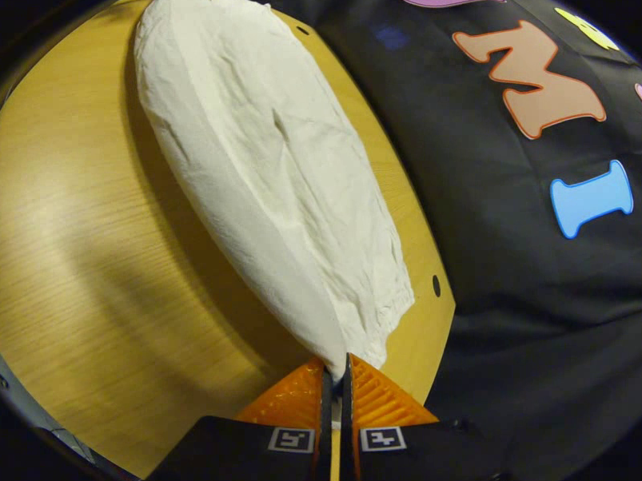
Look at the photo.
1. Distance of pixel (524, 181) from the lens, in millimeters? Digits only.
449
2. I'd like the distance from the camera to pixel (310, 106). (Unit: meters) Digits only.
0.312
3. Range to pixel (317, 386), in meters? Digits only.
0.094
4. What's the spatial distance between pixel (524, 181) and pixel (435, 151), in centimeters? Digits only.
24.1
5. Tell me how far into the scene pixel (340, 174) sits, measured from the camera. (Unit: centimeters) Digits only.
32.1
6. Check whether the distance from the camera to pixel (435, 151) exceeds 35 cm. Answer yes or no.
Yes.
